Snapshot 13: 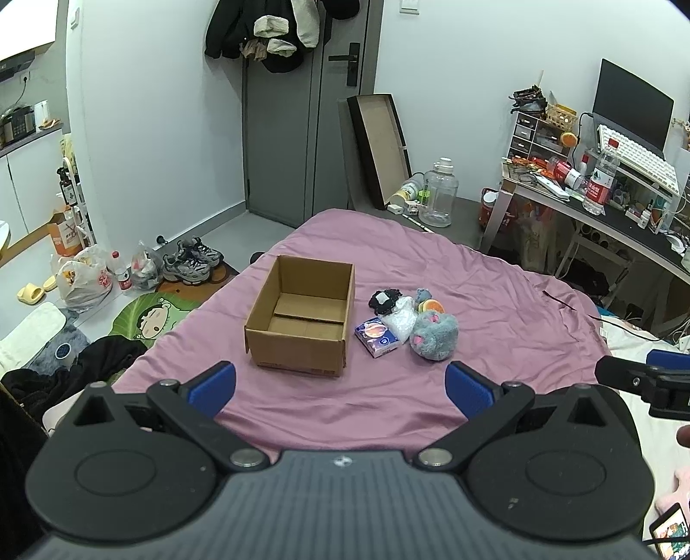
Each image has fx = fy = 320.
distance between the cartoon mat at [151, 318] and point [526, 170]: 141.1 centimetres
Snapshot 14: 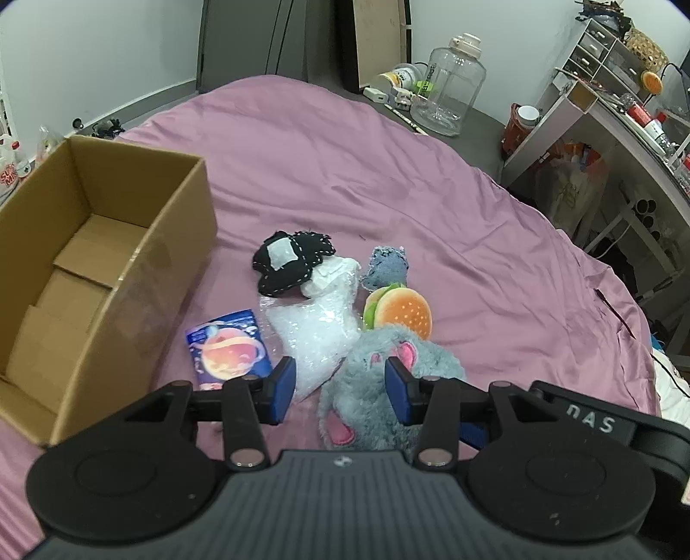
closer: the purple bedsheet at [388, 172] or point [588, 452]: point [588, 452]
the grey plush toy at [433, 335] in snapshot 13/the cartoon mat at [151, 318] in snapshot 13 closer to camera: the grey plush toy
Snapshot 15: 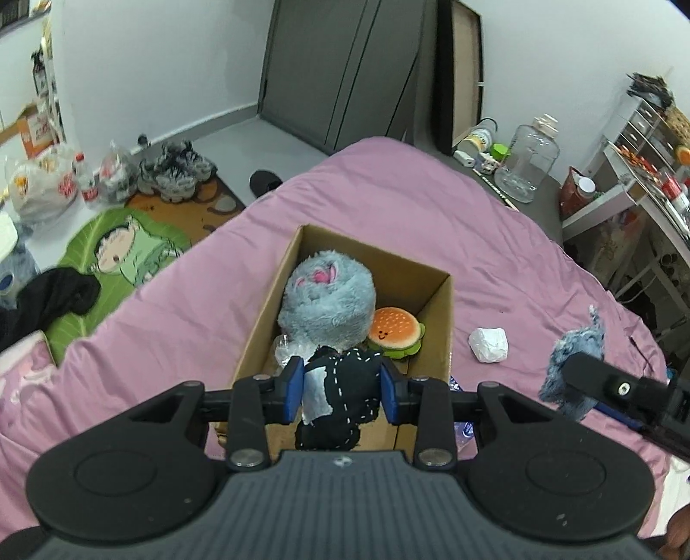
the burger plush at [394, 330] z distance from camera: 29.6 centimetres
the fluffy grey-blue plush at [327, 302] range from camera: 26.2 centimetres
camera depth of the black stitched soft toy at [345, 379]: 13.0 centimetres
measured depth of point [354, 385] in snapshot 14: 15.8 centimetres
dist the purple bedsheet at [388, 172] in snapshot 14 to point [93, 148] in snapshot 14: 31.7 centimetres
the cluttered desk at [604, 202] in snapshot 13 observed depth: 60.2 centimetres
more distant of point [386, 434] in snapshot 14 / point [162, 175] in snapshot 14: point [162, 175] in snapshot 14
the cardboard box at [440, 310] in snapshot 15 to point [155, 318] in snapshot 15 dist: 27.5 centimetres
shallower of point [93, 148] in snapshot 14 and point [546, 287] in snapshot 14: point [93, 148] in snapshot 14
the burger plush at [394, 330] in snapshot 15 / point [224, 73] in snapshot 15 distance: 133.3 centimetres
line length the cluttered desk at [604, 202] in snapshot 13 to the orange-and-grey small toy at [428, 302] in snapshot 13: 57.8 centimetres
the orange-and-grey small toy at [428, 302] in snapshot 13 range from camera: 57.9 centimetres
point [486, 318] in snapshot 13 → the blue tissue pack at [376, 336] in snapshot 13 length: 24.8 centimetres
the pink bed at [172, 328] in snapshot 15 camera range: 28.2 centimetres
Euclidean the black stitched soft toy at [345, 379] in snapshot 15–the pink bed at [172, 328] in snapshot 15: 22.6 centimetres
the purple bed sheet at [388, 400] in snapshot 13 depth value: 45.0 centimetres
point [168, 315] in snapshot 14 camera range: 18.2 centimetres
